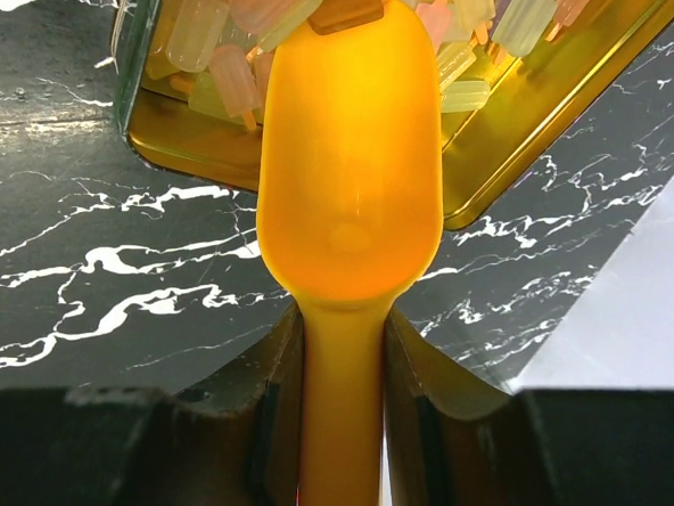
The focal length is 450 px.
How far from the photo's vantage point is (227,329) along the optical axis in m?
0.30

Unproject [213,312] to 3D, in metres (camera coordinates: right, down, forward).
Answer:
(-0.078, 0.038, 0.284)

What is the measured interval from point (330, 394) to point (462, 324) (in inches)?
15.15

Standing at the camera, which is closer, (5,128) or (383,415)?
(383,415)

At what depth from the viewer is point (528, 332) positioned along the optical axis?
59.3cm

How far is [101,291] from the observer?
0.23m

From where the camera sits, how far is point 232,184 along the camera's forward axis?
165 mm

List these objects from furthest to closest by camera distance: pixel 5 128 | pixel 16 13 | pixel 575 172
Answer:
pixel 575 172, pixel 5 128, pixel 16 13

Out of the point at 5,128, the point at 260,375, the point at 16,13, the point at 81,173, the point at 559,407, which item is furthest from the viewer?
the point at 81,173

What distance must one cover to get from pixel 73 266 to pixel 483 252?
305mm

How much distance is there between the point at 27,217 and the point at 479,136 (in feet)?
0.69

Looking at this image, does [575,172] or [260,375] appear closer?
[260,375]

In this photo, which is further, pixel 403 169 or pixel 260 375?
pixel 403 169

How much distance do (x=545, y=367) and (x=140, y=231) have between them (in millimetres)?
639

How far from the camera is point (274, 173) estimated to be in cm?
11.6

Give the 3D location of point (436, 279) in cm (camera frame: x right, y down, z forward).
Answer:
(8.5, 2.3, 38.0)

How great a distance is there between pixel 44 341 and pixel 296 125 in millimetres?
210

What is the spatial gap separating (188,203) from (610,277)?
526 millimetres

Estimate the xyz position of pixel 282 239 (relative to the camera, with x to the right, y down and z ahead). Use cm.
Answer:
(-1.4, -0.3, 11.5)

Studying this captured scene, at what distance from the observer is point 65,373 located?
0.26 meters

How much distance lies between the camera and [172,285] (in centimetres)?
25.4

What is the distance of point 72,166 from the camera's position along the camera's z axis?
18.4 centimetres

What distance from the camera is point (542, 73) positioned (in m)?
0.20
